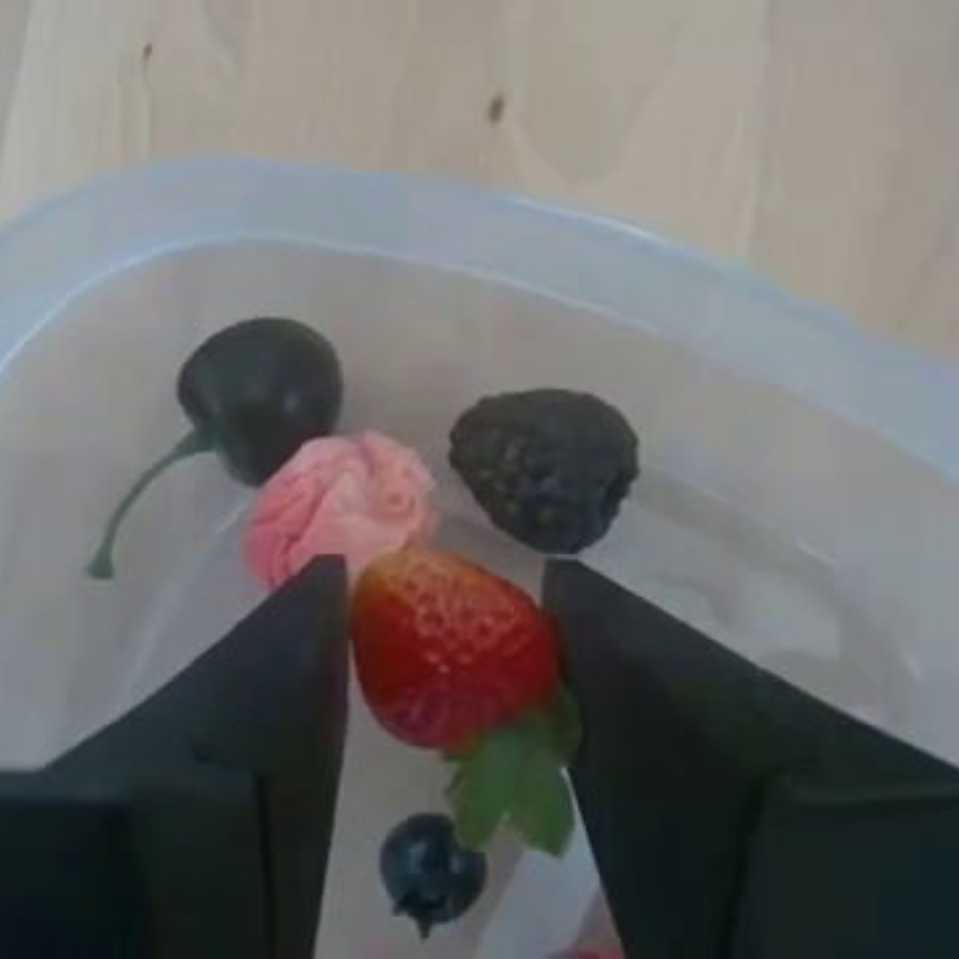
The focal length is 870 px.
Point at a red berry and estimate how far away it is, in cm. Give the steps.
Pixel: (456, 656)
Opposite edges: (402, 553), (493, 728)
Span in the image = sqrt((493 - 402)^2 + (728 - 553)^2) = 197 px
Physical span ≈ 2.2 cm
Depth = focal length * physical span / span in the image = 870 * 2.2 / 197 = 9.7 cm
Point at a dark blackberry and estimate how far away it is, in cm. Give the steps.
Pixel: (539, 443)
Opposite edges: (470, 410), (617, 508)
Span in the image = sqrt((617 - 470)^2 + (508 - 410)^2) = 177 px
Physical span ≈ 2.4 cm
Depth = focal length * physical span / span in the image = 870 * 2.4 / 177 = 11.8 cm
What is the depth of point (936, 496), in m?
0.131
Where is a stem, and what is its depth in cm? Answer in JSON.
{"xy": [102, 560], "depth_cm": 15.2}
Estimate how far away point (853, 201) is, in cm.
14.0
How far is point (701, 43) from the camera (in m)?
0.148
